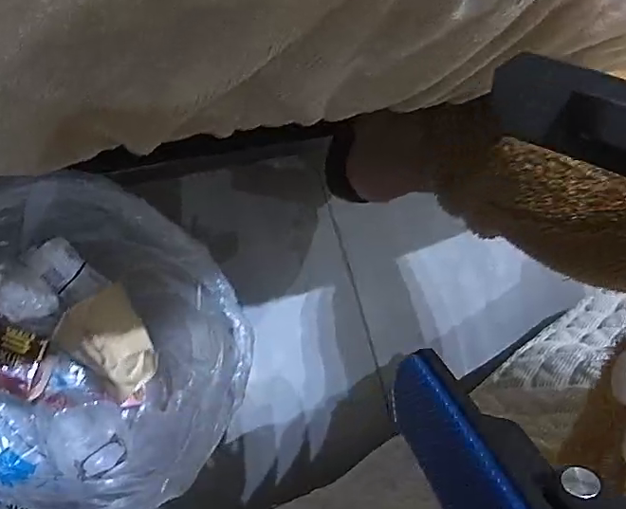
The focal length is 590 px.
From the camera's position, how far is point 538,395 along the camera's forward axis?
0.542m

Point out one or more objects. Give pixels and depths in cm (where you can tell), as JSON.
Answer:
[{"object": "dark red wrapper", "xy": [14, 350], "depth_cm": 43.3}, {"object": "crumpled beige paper bag", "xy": [115, 342], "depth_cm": 47.6}, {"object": "clear plastic-lined trash bin", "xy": [65, 355]}]

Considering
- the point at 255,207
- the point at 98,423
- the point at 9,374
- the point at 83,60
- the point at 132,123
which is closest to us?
the point at 83,60

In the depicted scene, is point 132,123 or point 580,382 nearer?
point 132,123

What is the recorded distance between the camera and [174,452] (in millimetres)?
415

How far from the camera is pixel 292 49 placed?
18.3cm

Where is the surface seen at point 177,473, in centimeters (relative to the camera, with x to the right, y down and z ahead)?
(-8.9, 15.8, 39.0)

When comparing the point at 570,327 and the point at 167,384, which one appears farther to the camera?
the point at 570,327

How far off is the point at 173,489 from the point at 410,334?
1.326 ft

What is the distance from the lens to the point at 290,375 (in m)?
0.617

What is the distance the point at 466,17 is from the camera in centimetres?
21.2

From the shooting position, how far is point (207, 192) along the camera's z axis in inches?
23.65

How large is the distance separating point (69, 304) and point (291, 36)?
1.230 ft

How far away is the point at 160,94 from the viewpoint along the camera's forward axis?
16.8cm

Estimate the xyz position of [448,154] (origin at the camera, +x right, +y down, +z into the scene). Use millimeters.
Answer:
(106, -73, 440)

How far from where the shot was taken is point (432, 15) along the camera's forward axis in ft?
0.647

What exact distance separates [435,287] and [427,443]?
2.161 ft

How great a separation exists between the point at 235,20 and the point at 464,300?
0.683 m
